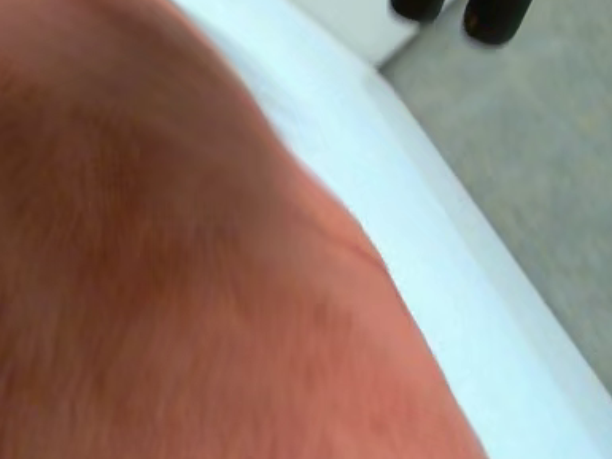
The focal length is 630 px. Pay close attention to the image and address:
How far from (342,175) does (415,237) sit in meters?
0.07

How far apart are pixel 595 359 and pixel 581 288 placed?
6.7 cm

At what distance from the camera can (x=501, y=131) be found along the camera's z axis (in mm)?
729

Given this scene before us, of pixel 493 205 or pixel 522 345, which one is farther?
pixel 493 205

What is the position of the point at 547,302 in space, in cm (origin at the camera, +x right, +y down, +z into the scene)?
(23.3, 7.0, 64.6)

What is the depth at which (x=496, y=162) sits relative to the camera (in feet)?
2.37

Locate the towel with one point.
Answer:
(148, 321)

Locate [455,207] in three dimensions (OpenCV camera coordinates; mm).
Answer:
(139, -22, 609)

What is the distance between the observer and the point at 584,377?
0.55 metres

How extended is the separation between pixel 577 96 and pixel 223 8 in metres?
0.43

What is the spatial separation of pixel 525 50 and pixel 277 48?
1.253 feet

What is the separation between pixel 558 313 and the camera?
637mm

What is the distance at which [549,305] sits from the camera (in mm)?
644

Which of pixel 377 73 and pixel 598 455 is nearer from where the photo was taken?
pixel 598 455

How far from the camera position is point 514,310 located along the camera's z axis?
0.51 meters

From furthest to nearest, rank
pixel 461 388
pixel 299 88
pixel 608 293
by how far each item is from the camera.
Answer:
pixel 608 293 > pixel 299 88 > pixel 461 388

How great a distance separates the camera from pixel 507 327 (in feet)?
1.50

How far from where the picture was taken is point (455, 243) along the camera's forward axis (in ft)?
1.65
